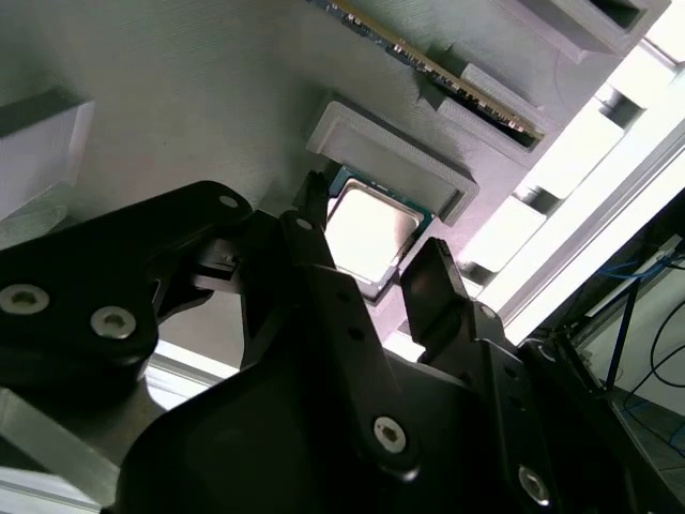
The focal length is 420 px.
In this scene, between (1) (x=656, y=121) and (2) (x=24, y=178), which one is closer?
(2) (x=24, y=178)

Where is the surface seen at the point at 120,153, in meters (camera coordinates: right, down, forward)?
(-0.077, -0.035, 0.147)

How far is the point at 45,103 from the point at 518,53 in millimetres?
146

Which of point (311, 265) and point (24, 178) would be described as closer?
point (311, 265)

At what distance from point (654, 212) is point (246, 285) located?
16.2 cm

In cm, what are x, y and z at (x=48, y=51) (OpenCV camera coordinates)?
(-9.1, -6.3, 13.0)

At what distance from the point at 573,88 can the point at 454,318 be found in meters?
0.085

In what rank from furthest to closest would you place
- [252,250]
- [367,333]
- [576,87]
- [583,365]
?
[583,365] → [576,87] → [252,250] → [367,333]

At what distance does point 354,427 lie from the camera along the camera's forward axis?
0.062 metres

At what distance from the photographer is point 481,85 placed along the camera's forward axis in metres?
0.112

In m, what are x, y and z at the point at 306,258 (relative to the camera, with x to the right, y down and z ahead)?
(-0.008, 0.001, 0.099)

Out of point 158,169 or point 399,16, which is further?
point 158,169

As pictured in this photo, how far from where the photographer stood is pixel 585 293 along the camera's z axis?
3.828 feet

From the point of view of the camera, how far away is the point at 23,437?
61 millimetres

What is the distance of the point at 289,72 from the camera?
0.437ft

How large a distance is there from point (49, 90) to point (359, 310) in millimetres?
128

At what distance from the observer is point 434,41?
12.8cm

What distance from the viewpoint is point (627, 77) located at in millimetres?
141

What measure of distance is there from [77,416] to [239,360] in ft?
0.472

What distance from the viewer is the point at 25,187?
12.6cm

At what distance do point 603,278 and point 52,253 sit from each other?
49.72 inches

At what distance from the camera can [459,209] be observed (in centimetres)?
14.6

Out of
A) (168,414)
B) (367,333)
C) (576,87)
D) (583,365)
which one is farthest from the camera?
(583,365)
